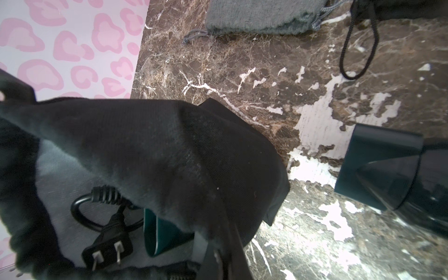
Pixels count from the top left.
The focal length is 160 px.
* **the fabric at (273, 16) left or right of hand:** Right
* **estimated depth of the fabric at (273, 16):** 211 millimeters
